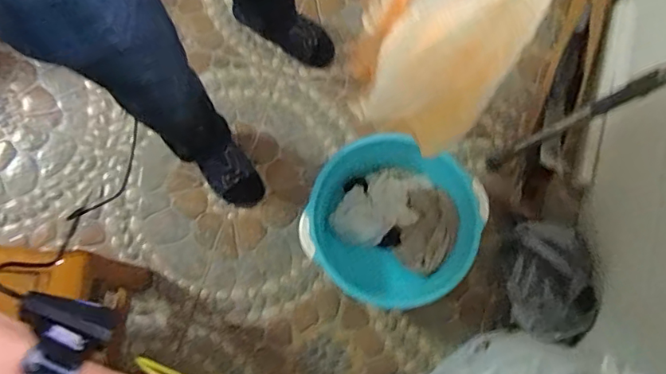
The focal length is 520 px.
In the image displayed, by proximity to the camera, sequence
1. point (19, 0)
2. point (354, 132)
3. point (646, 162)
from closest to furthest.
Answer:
1. point (19, 0)
2. point (646, 162)
3. point (354, 132)

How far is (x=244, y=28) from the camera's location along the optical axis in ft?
4.238

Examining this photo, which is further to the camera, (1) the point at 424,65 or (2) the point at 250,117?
(2) the point at 250,117

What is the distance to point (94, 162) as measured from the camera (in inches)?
47.80

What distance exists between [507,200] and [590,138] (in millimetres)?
240

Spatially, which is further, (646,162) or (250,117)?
(250,117)

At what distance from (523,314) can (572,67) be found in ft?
1.947

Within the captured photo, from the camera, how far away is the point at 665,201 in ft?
3.250

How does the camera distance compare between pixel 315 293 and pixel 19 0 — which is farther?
pixel 315 293

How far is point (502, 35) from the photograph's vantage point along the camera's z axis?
39.8 centimetres

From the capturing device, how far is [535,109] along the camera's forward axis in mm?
1226

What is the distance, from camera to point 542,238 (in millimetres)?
1044

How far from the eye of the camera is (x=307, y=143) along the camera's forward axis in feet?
4.020

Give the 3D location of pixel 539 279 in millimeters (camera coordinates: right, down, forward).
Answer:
(413, 185, 1032)

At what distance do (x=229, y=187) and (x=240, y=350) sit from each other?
0.360 metres

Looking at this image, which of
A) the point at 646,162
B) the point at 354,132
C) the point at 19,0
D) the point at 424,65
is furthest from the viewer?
the point at 354,132

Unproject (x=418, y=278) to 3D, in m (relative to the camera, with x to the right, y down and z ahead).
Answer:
(0.184, 0.196, 1.110)

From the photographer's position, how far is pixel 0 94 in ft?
4.152

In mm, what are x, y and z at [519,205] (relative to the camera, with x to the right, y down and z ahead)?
(398, 40, 1105)

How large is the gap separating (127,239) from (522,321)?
873 mm

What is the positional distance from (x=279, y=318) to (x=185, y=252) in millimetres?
260

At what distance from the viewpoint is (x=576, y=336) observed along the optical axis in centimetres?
96.8

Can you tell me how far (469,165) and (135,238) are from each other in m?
0.789
